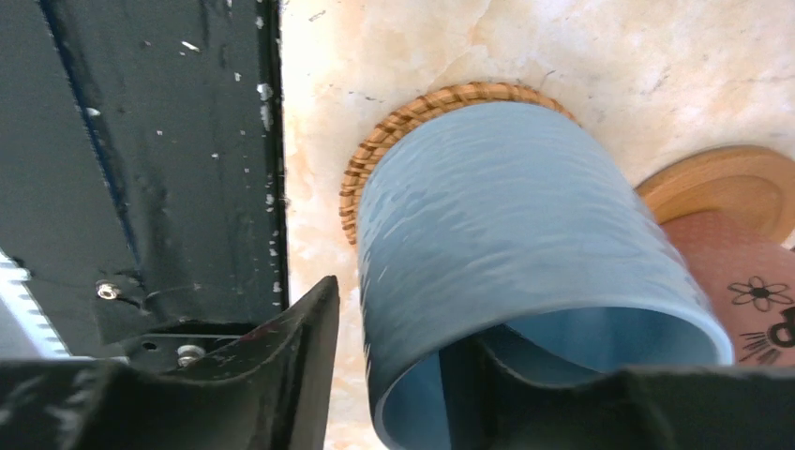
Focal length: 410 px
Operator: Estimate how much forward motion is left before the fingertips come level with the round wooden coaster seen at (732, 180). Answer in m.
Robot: Still 0.044 metres.
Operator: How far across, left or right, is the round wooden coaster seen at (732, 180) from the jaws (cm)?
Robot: 14.6 centimetres right.
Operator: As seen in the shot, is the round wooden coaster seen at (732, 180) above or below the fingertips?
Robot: The round wooden coaster seen at (732, 180) appears above the fingertips in the shot.
